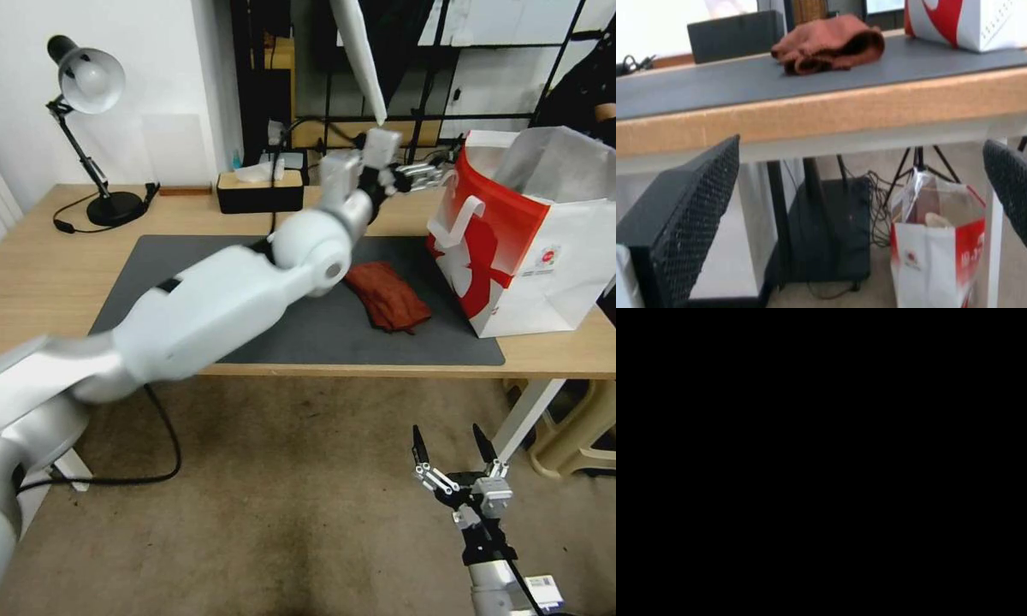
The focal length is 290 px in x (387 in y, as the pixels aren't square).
Of the rust-red towel located at (x=829, y=45) and the spot at pixel (x=898, y=232), the more distant from the viewpoint is the spot at pixel (x=898, y=232).
The spot at pixel (x=1024, y=43) is at a depth of 10.1 inches.
Of the spot at pixel (x=889, y=13) and the spot at pixel (x=749, y=191), the more distant from the viewpoint is the spot at pixel (x=889, y=13).
The distance from the rust-red towel located at (x=829, y=45) to the spot at pixel (x=895, y=138) is 4.4 inches.
The estimated distance from the spot at pixel (x=889, y=13) to the spot at pixel (x=1024, y=43) is 89.7 inches.
The range from the camera to the spot at pixel (x=872, y=100) is 8.4 inches.
The depth of the spot at pixel (x=987, y=111) is 7.9 inches.
The range from the camera to the spot at pixel (x=895, y=138) is 9.1 inches.
